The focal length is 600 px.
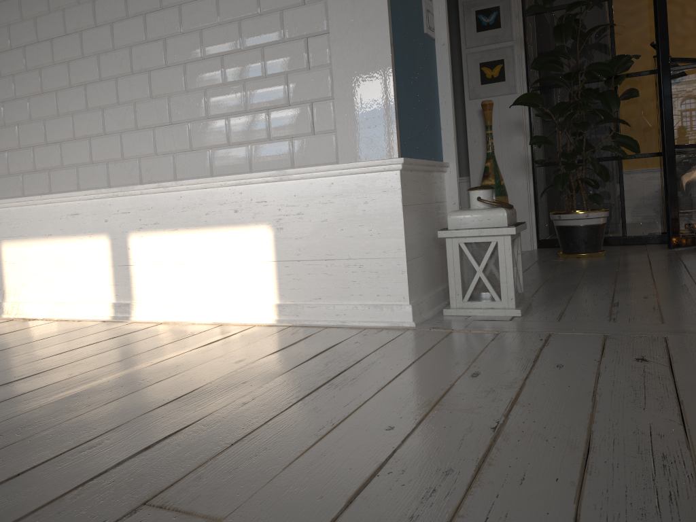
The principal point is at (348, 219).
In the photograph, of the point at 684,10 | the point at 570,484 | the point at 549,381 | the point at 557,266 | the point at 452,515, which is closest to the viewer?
the point at 452,515

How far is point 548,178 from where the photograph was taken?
4.57 m

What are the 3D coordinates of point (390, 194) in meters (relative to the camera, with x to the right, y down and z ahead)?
(0.15, -0.09, 2.14)

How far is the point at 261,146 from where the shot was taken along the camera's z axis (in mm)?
2334

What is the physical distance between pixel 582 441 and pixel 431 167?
1475 millimetres

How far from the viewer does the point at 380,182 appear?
2157mm

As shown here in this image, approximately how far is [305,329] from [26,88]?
1853 millimetres

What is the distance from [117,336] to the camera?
233cm

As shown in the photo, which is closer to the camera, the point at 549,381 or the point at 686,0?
the point at 549,381

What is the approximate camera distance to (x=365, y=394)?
55.7 inches

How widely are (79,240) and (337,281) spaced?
1.35 meters

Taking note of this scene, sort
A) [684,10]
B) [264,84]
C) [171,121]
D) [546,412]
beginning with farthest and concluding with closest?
[684,10], [171,121], [264,84], [546,412]

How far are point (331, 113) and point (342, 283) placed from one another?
0.63 meters

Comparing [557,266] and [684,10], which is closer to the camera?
[557,266]

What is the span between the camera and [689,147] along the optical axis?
12.8 feet

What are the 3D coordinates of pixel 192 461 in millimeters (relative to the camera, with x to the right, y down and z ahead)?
(-284, 443, 1101)

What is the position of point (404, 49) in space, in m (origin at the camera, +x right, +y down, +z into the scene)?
(0.21, -0.63, 2.24)

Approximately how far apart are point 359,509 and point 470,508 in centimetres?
16

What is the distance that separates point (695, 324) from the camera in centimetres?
185

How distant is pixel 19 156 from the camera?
2.93 meters

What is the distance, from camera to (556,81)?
3.88 meters

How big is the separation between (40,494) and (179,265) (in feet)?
5.23

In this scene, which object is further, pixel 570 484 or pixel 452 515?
pixel 570 484
